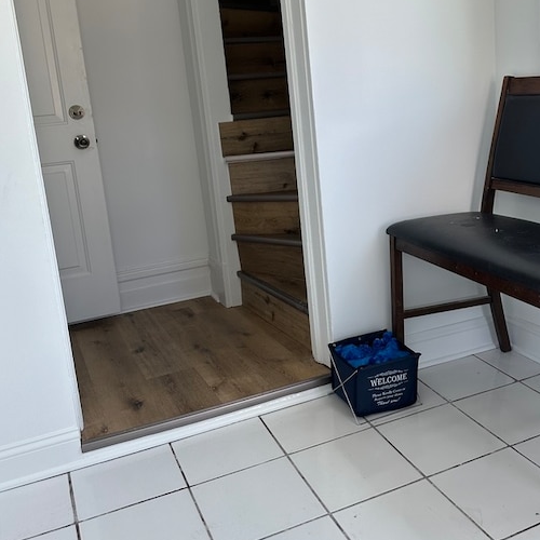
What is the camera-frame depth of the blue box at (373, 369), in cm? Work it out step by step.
Opposite edges: (330, 374), (417, 374)
Real size parallel to the image plane ≈ 27.5 cm
Size in pixels = 417 - 330 = 87 px
Focal length ≈ 660 px
Distance from the camera = focal length * real size / size in pixels = 660 * 27.5 / 87 = 208.6 cm
